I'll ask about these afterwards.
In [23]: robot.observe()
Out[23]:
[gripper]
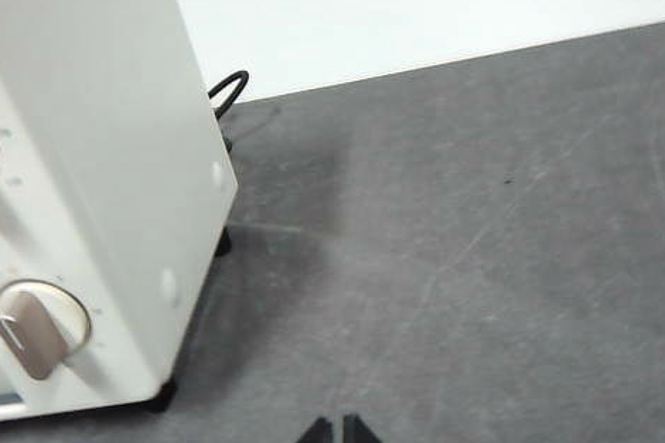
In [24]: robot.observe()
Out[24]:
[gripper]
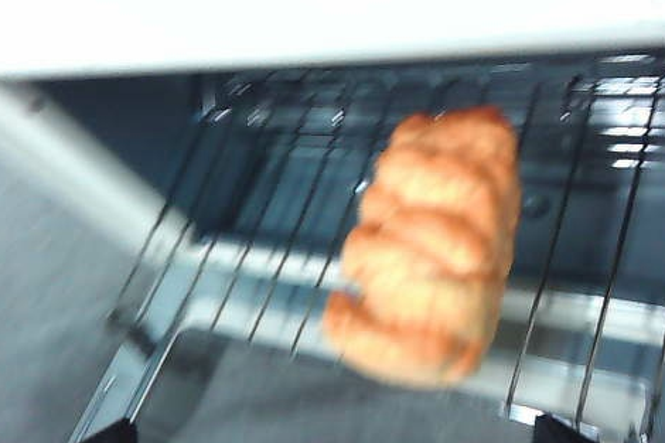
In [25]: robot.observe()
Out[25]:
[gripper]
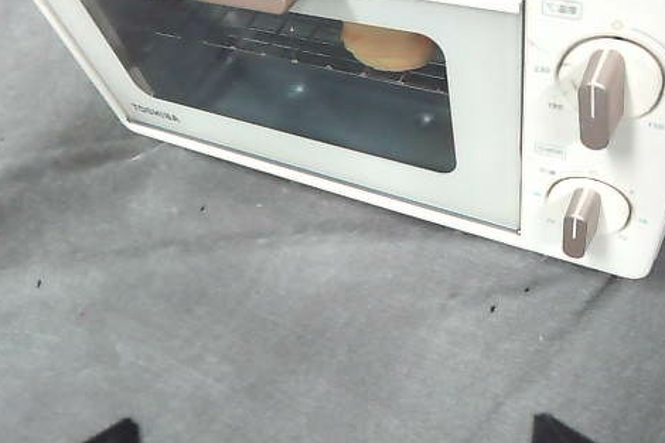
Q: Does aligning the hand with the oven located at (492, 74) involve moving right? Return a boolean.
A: True
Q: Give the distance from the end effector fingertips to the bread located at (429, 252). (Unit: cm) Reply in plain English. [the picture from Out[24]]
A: Approximately 10 cm.
